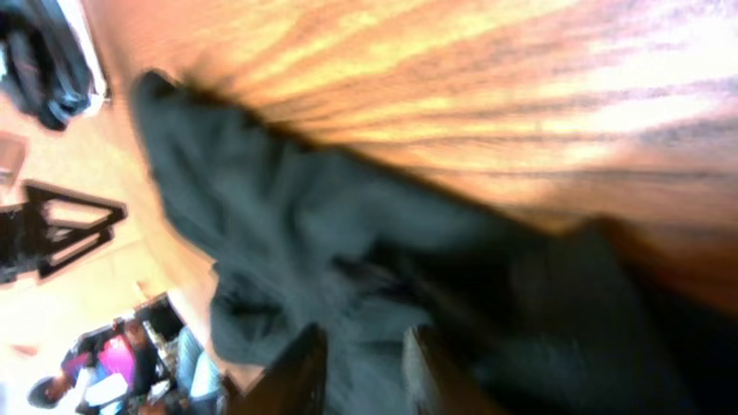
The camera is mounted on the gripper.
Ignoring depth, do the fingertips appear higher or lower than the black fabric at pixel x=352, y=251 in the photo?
In the photo, the fingertips appear lower than the black fabric at pixel x=352, y=251.
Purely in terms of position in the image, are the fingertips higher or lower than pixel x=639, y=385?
The fingertips are higher in the image.
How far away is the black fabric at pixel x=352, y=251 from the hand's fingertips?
I'd put it at 1.9 inches.
